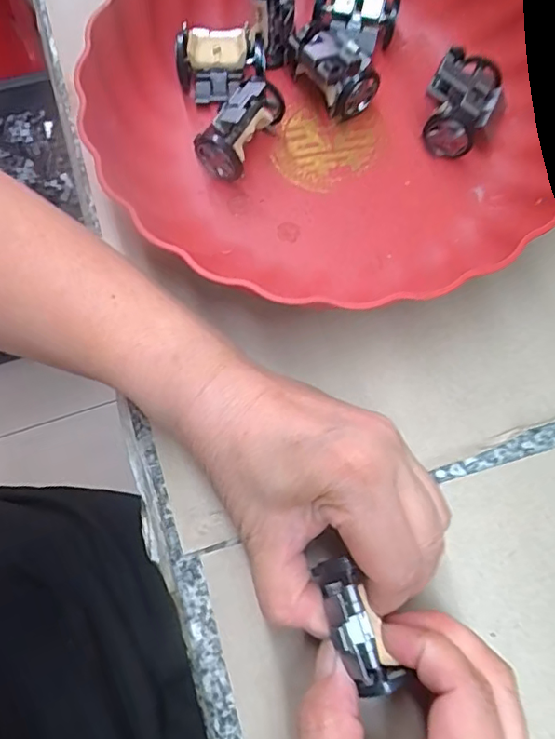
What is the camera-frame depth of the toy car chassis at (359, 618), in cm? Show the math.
Edge pixels: (323, 560), (388, 695)
True size across the line of sight ≈ 5.5 cm
Size in pixels = √((388 − 323)² + (695 − 560)²) = 150 px
Focal length ≈ 550 px
Depth = focal length × true size / size in pixels = 550 × 5.5 / 150 = 20.2 cm
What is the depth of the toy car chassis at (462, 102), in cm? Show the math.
Edge pixels: (456, 46), (456, 158)
True size across the line of sight ≈ 6.1 cm
Size in pixels = 158 − 46 = 112 px
Depth = focal length × true size / size in pixels = 550 × 6.1 / 112 = 30.0 cm
